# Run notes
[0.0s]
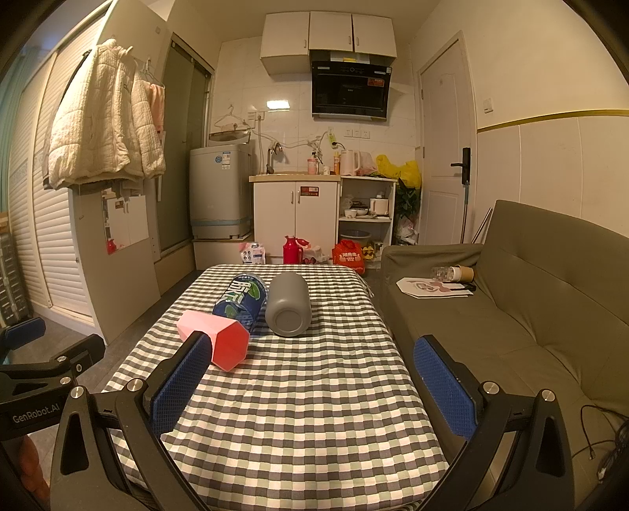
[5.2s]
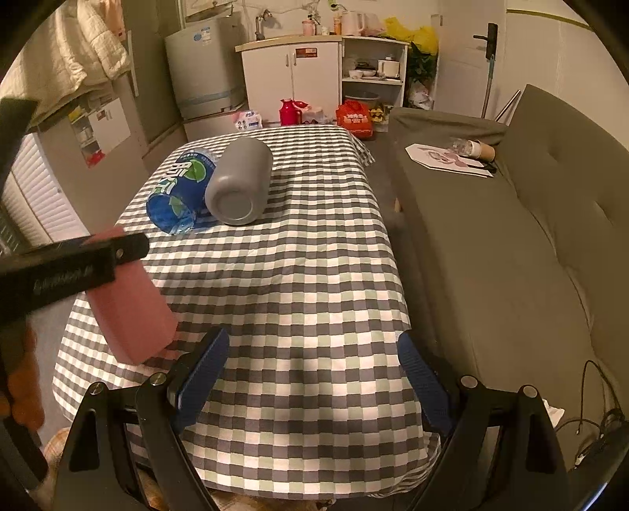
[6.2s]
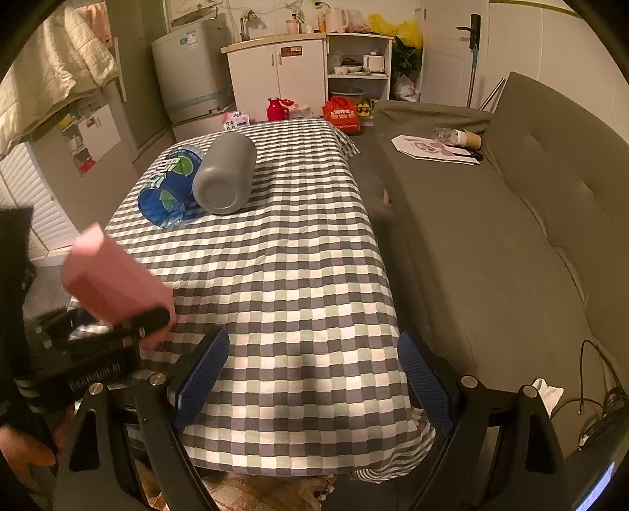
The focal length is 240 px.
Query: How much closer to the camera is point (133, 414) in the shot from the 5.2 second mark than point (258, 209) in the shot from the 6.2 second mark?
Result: 8.6 inches
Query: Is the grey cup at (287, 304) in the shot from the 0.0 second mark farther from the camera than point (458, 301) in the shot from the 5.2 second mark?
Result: no
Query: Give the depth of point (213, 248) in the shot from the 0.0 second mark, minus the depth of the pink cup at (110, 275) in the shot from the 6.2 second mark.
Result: 73.0 inches
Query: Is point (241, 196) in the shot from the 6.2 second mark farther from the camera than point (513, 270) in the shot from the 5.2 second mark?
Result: no
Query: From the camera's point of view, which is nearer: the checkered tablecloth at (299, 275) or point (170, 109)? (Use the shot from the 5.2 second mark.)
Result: the checkered tablecloth at (299, 275)
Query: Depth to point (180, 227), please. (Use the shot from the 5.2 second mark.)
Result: about 10.1 inches
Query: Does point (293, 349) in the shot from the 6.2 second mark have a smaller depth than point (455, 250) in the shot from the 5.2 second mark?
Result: yes
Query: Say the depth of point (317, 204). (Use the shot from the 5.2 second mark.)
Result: about 11.0 inches
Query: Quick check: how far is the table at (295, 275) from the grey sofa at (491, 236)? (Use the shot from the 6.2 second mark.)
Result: about 22.4 inches
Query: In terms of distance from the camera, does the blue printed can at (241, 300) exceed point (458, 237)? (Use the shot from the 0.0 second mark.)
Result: no
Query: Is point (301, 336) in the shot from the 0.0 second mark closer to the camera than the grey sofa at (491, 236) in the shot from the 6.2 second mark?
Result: yes
